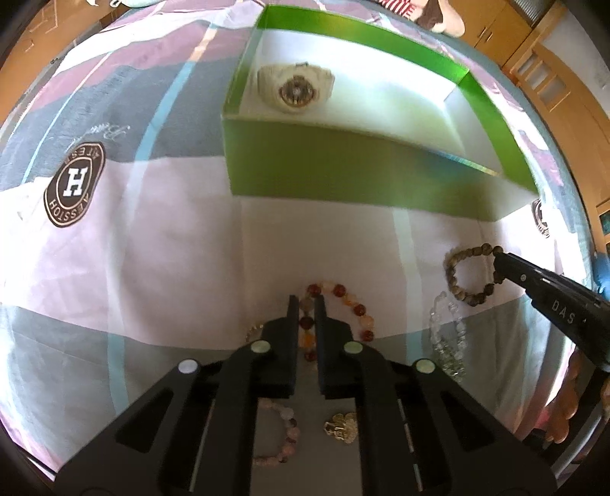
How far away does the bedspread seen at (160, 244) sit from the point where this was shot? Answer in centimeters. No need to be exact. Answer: 13 cm
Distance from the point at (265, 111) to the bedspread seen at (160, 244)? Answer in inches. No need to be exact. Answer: 5 in
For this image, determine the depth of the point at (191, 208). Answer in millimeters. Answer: 144 mm
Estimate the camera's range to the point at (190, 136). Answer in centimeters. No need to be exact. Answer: 16 cm
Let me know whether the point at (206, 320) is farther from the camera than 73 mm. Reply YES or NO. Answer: YES
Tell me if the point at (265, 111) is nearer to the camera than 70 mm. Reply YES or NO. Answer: NO
